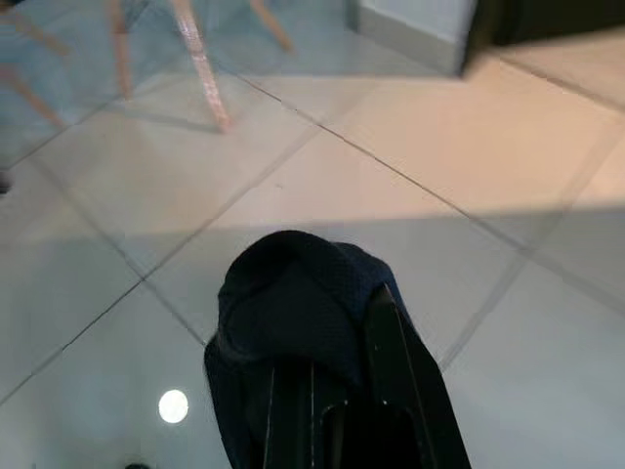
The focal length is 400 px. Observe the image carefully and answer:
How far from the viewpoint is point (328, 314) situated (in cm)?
7.7

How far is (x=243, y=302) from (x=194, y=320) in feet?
2.634

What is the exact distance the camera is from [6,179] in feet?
3.573

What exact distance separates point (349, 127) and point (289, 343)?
1.008m

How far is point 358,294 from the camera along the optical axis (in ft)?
0.258

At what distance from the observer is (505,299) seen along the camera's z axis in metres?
0.789

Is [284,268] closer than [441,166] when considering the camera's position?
Yes

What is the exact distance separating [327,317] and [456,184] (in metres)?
0.911

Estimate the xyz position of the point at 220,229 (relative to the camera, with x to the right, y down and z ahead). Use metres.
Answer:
(-0.215, -0.005, 0.930)

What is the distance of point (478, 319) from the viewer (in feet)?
2.525

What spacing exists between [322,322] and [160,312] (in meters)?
0.858

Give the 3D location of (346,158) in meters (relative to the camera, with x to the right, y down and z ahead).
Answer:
(0.085, -0.180, 0.982)

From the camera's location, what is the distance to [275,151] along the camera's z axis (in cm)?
102.6

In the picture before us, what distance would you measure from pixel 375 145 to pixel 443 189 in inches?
8.09

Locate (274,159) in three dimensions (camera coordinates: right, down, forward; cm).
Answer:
(-9.4, -18.3, 101.2)

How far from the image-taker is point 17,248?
96.8 centimetres

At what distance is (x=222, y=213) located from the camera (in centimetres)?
94.9

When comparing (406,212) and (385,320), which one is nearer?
(385,320)

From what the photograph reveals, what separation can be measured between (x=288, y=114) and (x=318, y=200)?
303 millimetres

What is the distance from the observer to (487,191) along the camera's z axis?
2.951ft

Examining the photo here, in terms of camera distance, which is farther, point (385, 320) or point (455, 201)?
point (455, 201)
